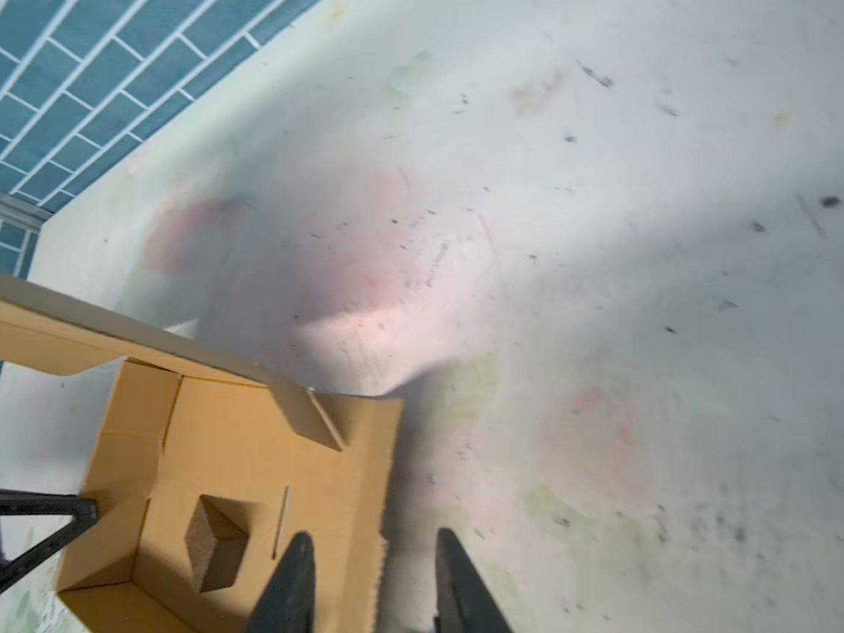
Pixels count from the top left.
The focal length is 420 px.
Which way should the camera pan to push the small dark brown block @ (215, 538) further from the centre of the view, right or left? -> right
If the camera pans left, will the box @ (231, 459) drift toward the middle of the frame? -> yes
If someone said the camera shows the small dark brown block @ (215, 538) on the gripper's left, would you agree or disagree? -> agree
